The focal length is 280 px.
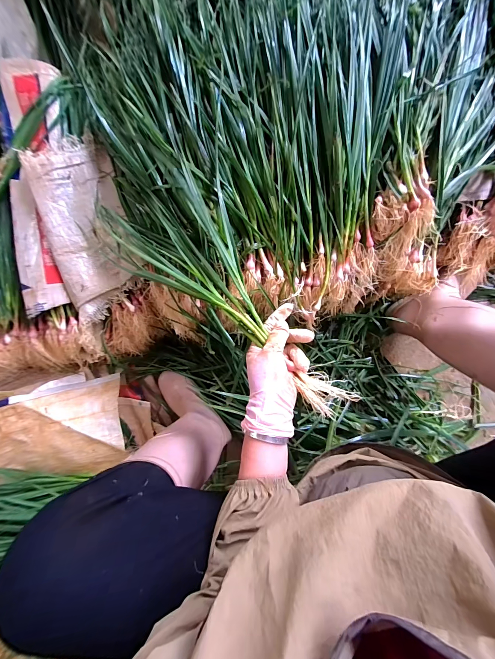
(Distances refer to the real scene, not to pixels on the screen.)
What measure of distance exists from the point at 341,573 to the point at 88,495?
0.918ft

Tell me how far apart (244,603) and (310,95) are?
2.073 feet

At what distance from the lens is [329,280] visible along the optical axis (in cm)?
51.6

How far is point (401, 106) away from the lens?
48.3cm

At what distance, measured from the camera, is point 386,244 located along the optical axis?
527 millimetres

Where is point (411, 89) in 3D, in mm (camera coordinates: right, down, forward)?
(283, -414, 484)

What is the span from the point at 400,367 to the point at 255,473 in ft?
1.704

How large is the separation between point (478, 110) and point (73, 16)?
0.855 m

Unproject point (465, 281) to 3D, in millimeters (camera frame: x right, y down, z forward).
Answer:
(475, -104, 611)

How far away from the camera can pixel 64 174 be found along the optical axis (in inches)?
22.19

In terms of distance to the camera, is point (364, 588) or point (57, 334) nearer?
point (364, 588)

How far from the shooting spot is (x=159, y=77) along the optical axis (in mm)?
470

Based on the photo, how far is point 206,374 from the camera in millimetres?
700

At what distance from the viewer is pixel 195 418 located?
60.3 cm

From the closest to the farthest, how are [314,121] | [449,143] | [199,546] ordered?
1. [199,546]
2. [314,121]
3. [449,143]

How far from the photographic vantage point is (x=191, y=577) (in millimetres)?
310

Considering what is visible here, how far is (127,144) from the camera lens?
0.490m

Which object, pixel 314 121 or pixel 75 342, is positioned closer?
pixel 314 121

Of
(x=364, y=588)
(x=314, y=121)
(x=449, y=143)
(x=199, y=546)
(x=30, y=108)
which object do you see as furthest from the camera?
(x=30, y=108)

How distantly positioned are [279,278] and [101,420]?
21.70 inches

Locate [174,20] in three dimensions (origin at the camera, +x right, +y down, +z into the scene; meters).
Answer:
(-0.118, -0.501, 0.454)

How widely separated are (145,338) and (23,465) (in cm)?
48.9

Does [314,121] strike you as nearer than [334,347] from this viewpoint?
Yes
